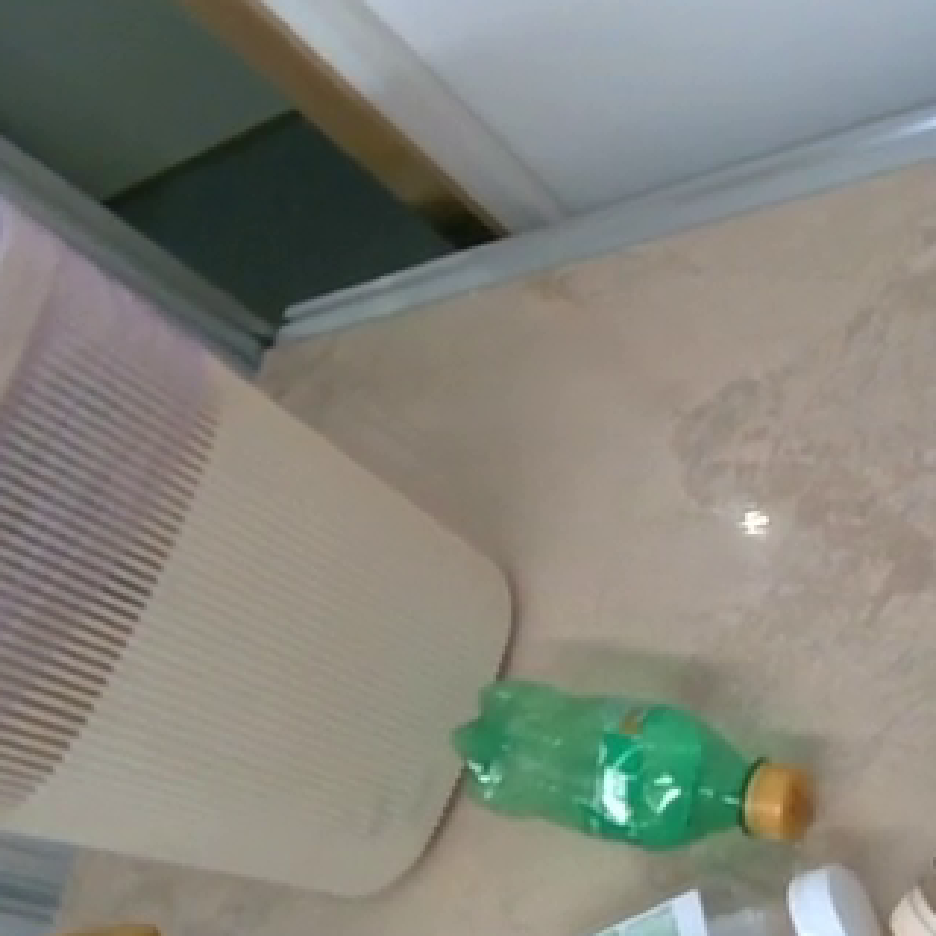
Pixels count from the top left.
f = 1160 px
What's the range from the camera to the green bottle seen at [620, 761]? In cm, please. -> 48 centimetres
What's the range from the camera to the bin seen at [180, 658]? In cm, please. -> 45 centimetres
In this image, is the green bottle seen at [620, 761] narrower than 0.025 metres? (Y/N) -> N
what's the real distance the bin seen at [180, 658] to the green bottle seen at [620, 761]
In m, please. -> 0.18 metres
